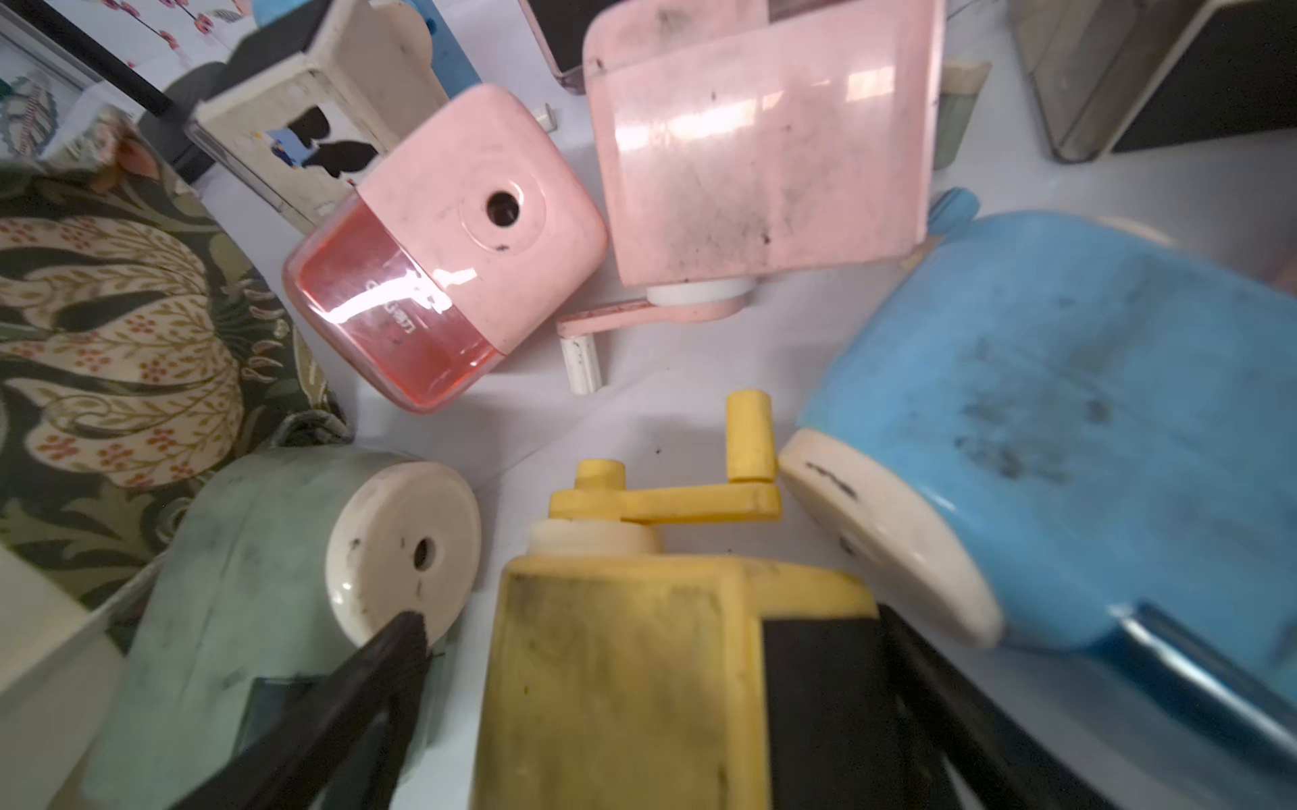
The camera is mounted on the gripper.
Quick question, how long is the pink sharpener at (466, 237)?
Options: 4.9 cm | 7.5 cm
7.5 cm
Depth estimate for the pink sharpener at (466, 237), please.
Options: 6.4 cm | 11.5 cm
11.5 cm
